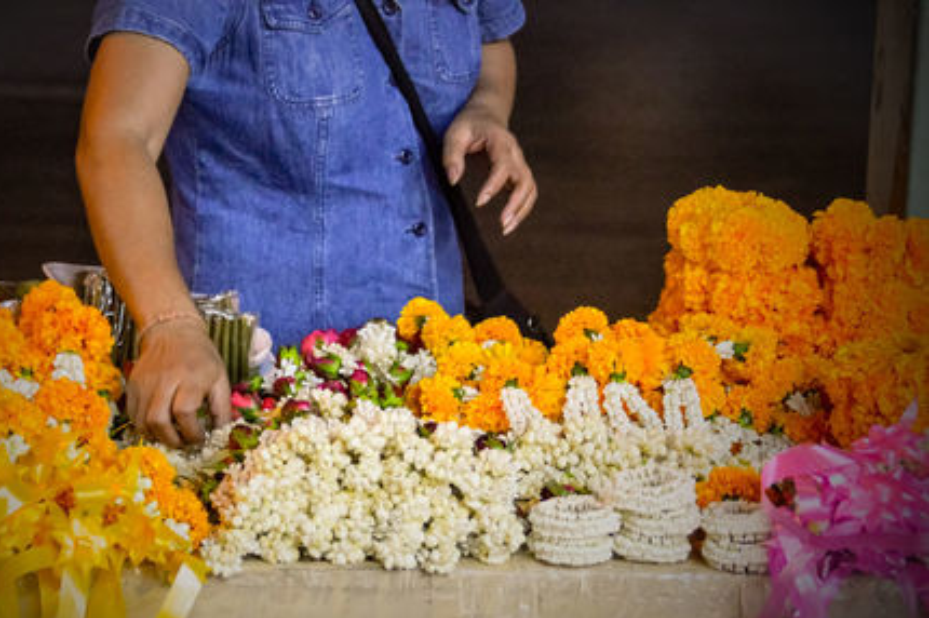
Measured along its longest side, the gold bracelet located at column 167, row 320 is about 0.07 m.
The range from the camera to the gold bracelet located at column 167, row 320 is 1.79 m.
